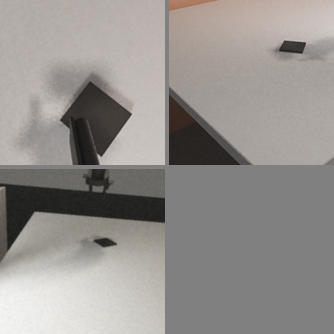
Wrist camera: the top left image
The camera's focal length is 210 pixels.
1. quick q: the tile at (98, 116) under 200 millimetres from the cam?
No
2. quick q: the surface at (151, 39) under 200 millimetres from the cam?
No
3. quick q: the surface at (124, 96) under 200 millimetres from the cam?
No
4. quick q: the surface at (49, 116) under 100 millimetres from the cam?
No
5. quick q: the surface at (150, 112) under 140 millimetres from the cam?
No
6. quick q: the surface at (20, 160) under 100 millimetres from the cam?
No
